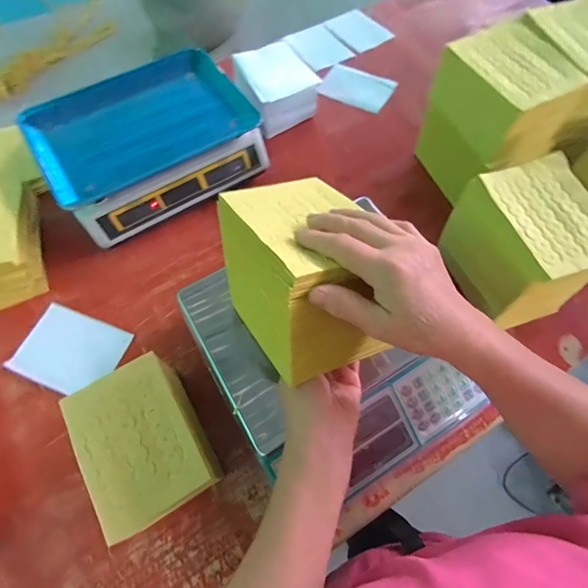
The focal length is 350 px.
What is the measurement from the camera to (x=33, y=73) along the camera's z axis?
207.6cm

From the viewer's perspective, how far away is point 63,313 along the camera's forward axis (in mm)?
548

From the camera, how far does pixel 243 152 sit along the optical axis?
0.602 meters

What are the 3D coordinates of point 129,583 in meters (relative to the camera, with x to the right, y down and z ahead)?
(-0.190, 0.335, 0.401)

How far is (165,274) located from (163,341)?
11.2 centimetres

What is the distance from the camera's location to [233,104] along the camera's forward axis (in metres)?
0.585

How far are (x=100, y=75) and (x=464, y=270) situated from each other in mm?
2474

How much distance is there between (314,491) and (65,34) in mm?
2693

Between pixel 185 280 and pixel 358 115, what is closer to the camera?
pixel 185 280

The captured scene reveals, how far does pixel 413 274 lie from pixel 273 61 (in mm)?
630

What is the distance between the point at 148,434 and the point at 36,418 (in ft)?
0.752

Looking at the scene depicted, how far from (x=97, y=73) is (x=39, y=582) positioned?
2.529 meters

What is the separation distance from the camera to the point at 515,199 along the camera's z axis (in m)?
0.435

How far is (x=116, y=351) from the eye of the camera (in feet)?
1.689

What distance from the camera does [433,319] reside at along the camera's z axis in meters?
0.253

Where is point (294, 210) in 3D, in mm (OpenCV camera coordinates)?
(1, -82, 352)

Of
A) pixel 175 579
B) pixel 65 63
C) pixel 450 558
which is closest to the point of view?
pixel 450 558

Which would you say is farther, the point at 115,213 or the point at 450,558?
the point at 115,213

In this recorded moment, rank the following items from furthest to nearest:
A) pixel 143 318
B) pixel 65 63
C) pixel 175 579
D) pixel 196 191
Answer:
pixel 65 63 > pixel 196 191 > pixel 143 318 > pixel 175 579

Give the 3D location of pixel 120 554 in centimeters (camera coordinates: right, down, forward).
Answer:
(-20.5, 30.7, 41.2)

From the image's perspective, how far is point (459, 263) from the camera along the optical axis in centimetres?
52.5

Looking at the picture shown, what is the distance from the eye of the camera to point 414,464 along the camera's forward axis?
44.5 cm
